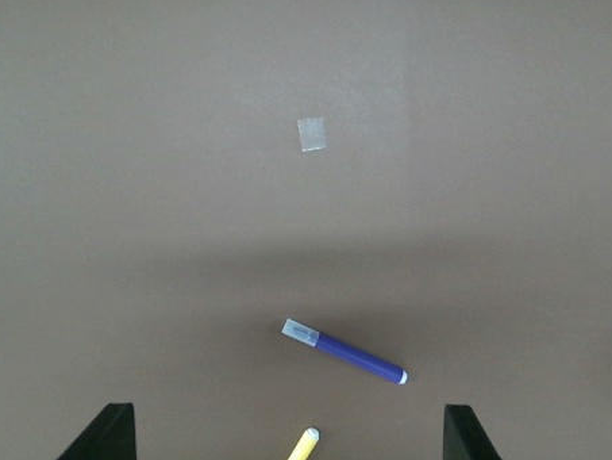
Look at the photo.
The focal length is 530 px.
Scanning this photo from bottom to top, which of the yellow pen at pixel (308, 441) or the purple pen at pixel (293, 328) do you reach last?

The purple pen.

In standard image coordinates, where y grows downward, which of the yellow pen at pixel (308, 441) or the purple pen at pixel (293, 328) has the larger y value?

The yellow pen.

